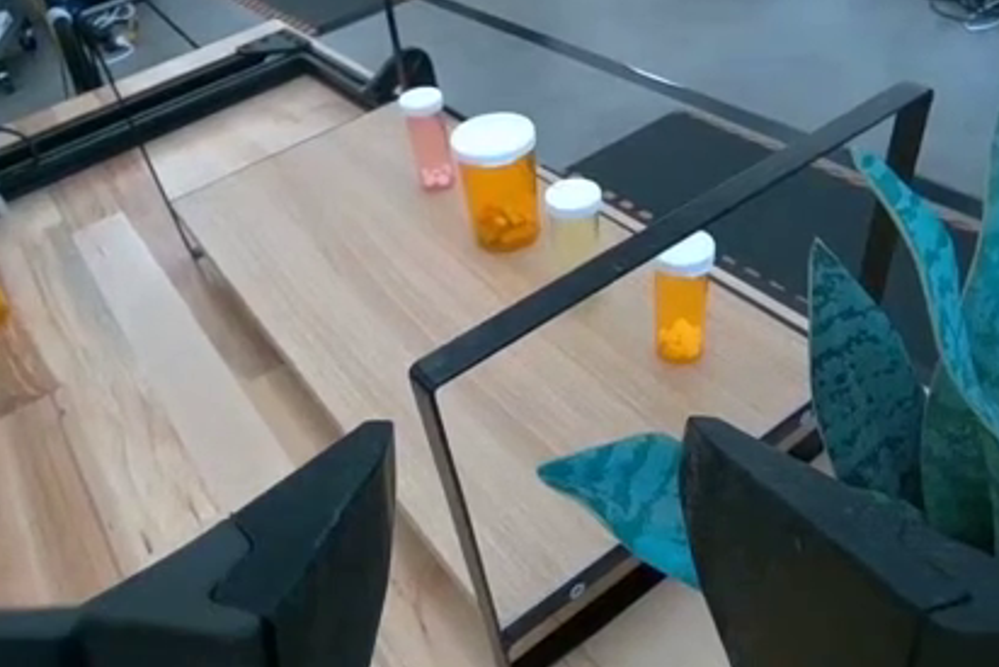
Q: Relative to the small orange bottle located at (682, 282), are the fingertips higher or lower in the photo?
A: Lower
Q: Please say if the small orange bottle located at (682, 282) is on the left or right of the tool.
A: Right
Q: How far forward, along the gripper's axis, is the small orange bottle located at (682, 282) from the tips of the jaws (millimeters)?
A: 231 millimeters
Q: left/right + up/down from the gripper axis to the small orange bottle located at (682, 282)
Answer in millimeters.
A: Right 82 millimeters; down 50 millimeters
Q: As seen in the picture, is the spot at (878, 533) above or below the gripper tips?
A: Below
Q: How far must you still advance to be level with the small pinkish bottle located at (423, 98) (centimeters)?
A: 40.2 centimeters
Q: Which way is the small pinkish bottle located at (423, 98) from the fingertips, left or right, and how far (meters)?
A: Left 0.039 meters
